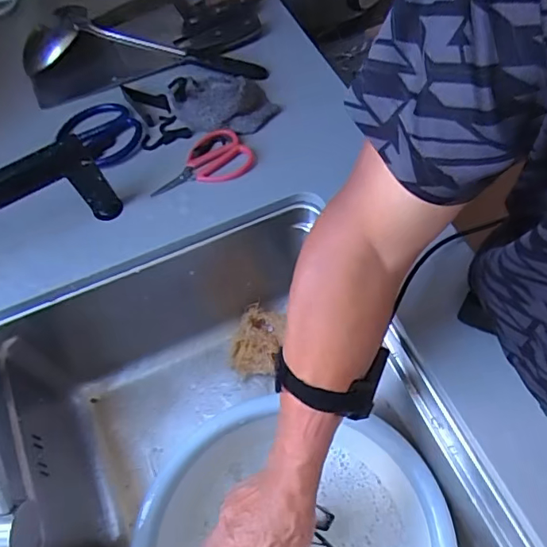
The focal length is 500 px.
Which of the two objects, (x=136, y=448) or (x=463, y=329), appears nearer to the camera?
(x=463, y=329)

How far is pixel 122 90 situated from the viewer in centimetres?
67.2

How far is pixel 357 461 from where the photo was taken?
0.59 metres

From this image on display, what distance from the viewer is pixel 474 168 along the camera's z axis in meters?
0.27

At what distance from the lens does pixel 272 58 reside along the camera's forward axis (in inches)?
27.78

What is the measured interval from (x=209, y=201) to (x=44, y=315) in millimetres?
218

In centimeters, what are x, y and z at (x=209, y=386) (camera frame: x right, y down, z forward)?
(-8.8, 15.8, 68.7)

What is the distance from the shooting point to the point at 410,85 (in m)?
0.28

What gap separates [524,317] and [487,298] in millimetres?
54

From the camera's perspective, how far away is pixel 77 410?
676 millimetres

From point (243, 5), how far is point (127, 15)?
16.4 cm

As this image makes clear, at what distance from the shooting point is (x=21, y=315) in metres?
0.54

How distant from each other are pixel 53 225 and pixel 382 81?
426 millimetres

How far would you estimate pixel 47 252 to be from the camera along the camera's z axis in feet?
1.85

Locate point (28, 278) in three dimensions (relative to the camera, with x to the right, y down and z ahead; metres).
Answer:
(-0.260, 0.007, 0.547)

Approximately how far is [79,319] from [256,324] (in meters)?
0.23

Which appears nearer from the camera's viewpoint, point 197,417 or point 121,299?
point 121,299

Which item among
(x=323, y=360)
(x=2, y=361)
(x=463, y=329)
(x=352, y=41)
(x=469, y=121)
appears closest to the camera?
(x=469, y=121)

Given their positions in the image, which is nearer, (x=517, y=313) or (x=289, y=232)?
(x=517, y=313)

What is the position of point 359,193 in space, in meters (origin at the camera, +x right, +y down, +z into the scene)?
(0.058, -0.052, 0.336)

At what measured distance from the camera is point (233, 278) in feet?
2.14

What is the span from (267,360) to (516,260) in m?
0.42

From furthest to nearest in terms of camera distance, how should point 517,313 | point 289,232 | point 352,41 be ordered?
point 352,41 → point 289,232 → point 517,313
